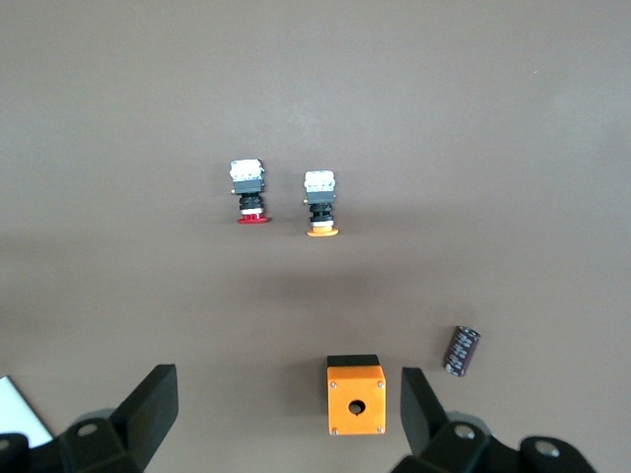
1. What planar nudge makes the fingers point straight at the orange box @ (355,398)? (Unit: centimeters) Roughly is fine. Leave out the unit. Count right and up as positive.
6, -18
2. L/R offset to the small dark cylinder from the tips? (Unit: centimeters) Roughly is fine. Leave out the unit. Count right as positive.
21
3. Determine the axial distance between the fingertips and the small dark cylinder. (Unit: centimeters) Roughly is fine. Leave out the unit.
33
